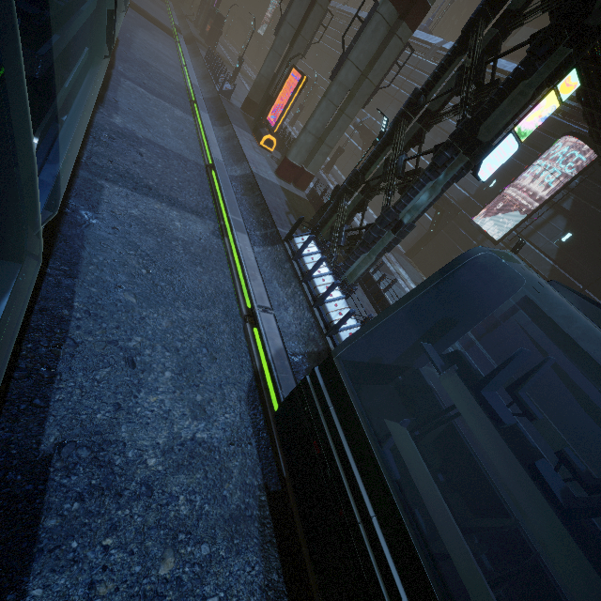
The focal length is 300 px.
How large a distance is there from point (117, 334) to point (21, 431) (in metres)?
2.35

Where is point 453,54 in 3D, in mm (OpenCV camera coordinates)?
(4626, -7444, 9109)

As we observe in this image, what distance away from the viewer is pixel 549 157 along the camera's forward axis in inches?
725

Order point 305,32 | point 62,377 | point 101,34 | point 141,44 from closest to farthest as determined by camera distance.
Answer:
1. point 62,377
2. point 101,34
3. point 305,32
4. point 141,44

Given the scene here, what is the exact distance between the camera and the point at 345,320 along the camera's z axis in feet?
29.1

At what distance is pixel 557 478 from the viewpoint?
10.6 feet

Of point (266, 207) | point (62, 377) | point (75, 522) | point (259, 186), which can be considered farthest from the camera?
point (259, 186)

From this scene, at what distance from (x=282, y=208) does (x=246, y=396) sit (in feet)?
32.6

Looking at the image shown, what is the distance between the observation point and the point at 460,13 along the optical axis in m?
48.1

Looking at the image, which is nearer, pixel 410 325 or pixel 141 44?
pixel 410 325

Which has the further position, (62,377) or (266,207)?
(266,207)

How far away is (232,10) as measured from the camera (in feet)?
248

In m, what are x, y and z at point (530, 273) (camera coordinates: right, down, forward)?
(13.62, -1.59, 17.83)

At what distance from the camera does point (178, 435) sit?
591 cm

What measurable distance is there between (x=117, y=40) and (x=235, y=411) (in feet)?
91.3

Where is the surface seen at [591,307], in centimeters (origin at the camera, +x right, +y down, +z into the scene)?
(334, 8, 345)

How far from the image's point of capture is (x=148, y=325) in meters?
7.18

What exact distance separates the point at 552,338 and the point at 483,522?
650 inches

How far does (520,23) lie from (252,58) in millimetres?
71381

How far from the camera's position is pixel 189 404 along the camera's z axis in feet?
21.2

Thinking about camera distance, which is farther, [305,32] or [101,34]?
[305,32]

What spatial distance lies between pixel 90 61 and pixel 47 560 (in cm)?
1083

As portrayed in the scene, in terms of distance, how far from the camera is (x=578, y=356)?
15508 millimetres
